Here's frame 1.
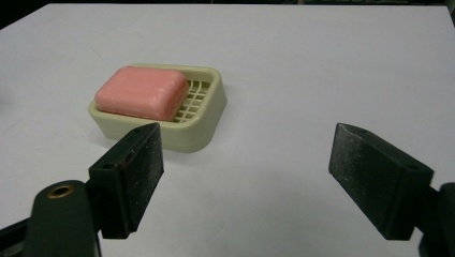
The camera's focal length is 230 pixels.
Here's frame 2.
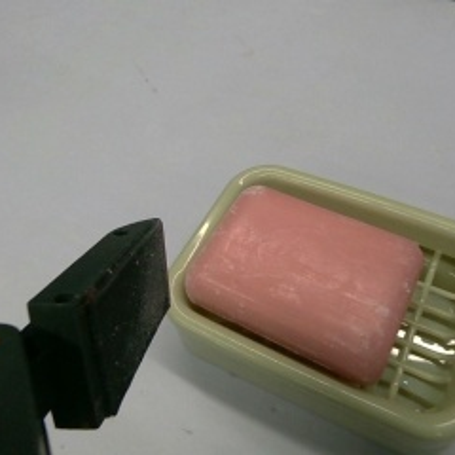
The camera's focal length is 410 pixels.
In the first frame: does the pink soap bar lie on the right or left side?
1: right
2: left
2
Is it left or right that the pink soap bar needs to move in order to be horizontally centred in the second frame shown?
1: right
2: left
2
